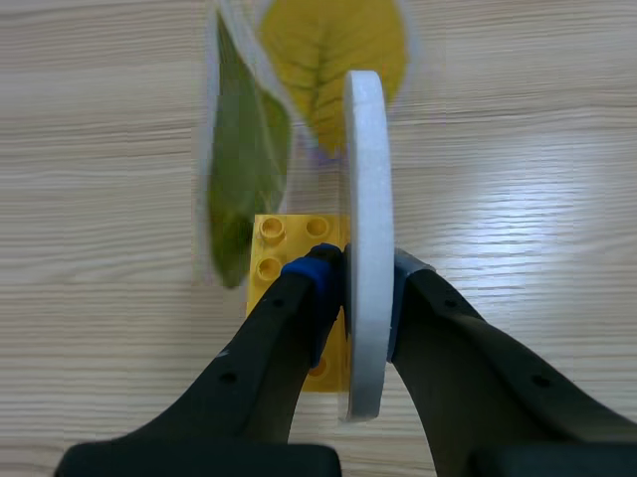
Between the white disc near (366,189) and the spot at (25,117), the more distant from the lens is the spot at (25,117).
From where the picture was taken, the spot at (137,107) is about 10.5 in away.
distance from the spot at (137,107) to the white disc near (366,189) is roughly 9.0 in
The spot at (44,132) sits 10.4 in from the camera.
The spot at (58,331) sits 7.8 in from the camera.
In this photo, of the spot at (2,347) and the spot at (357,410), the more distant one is the spot at (2,347).
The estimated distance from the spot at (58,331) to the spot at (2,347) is 1.1 in.
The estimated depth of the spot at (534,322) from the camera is 7.1 in.
